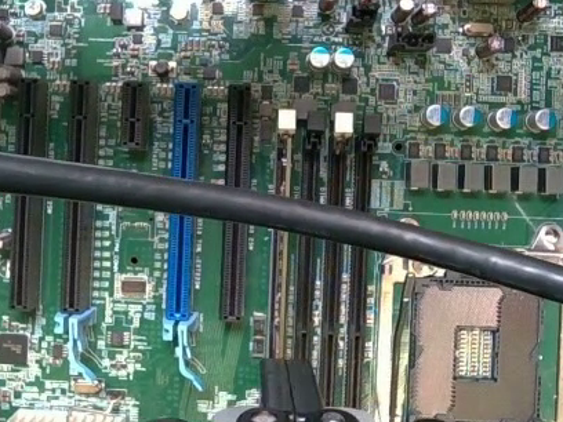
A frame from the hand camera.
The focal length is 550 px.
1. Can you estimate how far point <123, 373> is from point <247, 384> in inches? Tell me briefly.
roughly 2.0 inches
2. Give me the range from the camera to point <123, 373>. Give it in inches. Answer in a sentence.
It's about 8.5 inches away.
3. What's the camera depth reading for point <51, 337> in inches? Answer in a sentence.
The camera is 8.4 inches from point <51, 337>.
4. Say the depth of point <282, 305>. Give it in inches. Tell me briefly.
About 8.5 inches from the camera.
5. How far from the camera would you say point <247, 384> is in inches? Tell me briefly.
Somewhere near 8.6 inches.
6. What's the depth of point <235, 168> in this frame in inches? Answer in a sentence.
That's 8.3 inches.
